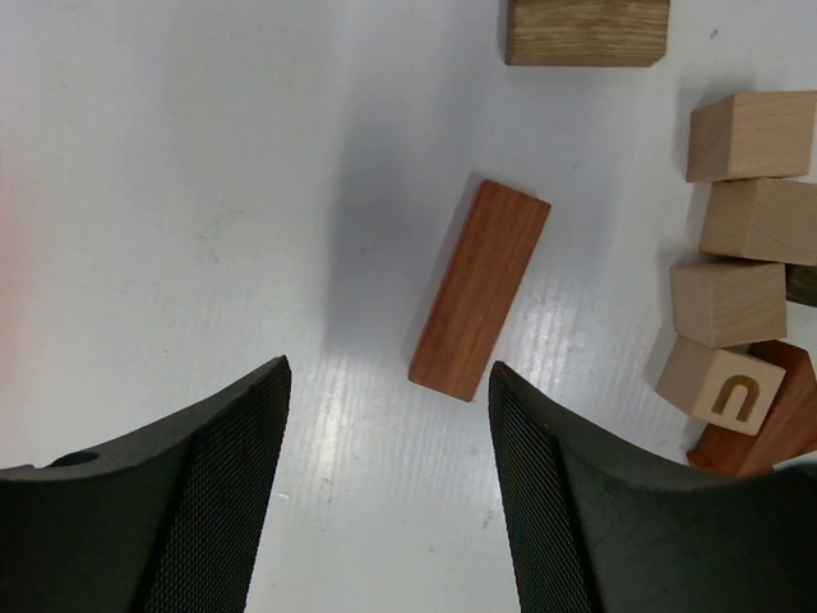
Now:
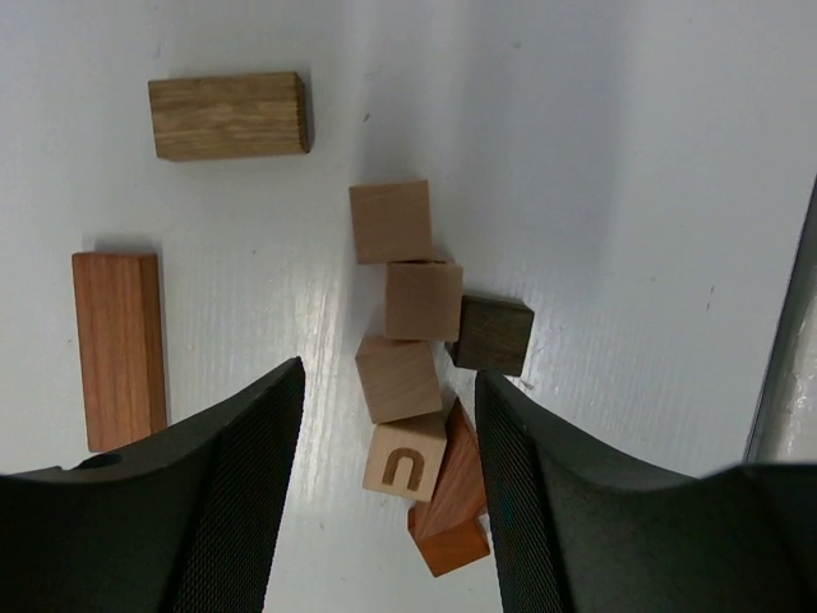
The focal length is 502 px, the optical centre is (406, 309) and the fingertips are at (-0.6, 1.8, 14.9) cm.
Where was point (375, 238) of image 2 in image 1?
[753, 149]
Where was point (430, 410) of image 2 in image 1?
[774, 337]
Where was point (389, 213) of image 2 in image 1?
[775, 124]
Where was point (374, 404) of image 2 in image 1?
[718, 326]
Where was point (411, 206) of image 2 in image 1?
[798, 117]
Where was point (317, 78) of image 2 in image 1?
out of view
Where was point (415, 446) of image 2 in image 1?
[753, 374]
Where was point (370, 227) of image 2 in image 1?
[750, 138]
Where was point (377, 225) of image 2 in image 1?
[759, 135]
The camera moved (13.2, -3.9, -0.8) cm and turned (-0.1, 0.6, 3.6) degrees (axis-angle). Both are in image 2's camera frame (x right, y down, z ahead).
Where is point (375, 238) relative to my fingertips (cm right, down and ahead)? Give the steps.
In image 1: (753, 149)
Lens distortion: small
Corrected for the turn = (753, 149) rotated by (0.1, -0.6, -3.6) degrees = (735, 128)
Parallax in x = 735 - 375 = 360 px
Pixels from centre = 735 - 406 = 329 px
Depth = (focal length · move right - pixels from centre · move ahead) / parallax = (502 · 13.2 - 329 · (-0.8)) / 360 = (6626.4 - (-263.2)) / 360 = 6889.6 / 360 = 19.1 cm
Right of the camera = (x - centre x) · depth / focal length = (375 - 406) · 19.1 / 502 = -1.2 cm
Down from the camera = (y - centre y) · depth / focal length = (238 - 309) · 19.1 / 502 = -2.7 cm
From the fingertips = (right, down, depth) - fingertips = (-1.2, -2.7, 19.1) - (-0.6, 1.8, 14.9) = (-0.6, -4.5, 4.2) cm
Between the fingers? no
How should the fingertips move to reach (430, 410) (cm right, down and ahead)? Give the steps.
In image 1: (774, 337)
Lens distortion: small
Corrected for the turn = (774, 337) rotated by (0.1, -0.6, -3.6) degrees = (767, 313)
Parallax in x = 767 - 430 = 337 px
Pixels from centre = 767 - 406 = 361 px
Depth = (focal length · move right - pixels from centre · move ahead) / parallax = (502 · 13.2 - 361 · (-0.8)) / 337 = (6626.4 - (-288.8)) / 337 = 6915.2 / 337 = 20.5 cm
Right of the camera = (x - centre x) · depth / focal length = (430 - 406) · 20.5 / 502 = 1.0 cm
Down from the camera = (y - centre y) · depth / focal length = (410 - 309) · 20.5 / 502 = 4.1 cm
From the fingertips = (right, down, depth) - fingertips = (1.0, 4.1, 20.5) - (-0.6, 1.8, 14.9) = (1.6, 2.3, 5.6) cm
Between the fingers? no
